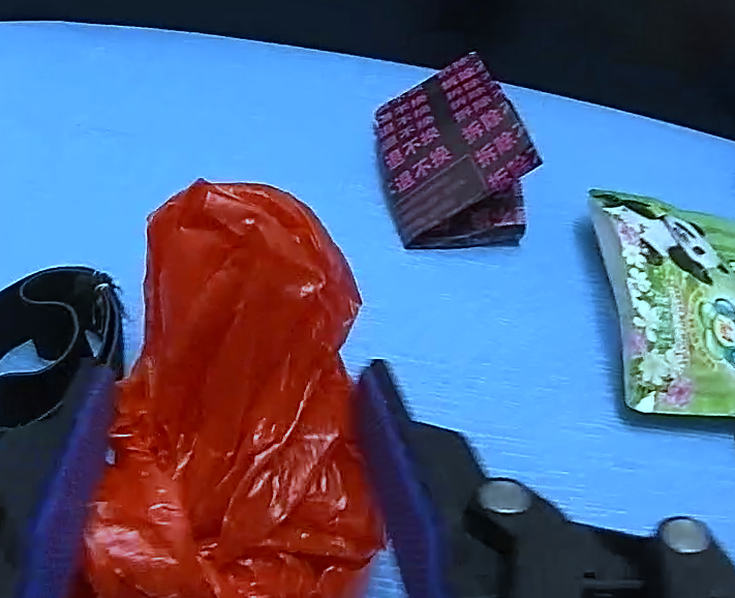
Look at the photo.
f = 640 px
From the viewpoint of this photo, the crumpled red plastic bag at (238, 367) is 4 in away.
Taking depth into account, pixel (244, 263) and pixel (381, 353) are 4 in apart.
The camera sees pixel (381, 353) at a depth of 8 in.
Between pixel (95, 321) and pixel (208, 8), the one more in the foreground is pixel (95, 321).
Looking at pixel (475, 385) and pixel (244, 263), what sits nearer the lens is pixel (244, 263).
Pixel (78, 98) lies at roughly 10 in from the camera.
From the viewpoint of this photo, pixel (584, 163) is 10 in away.
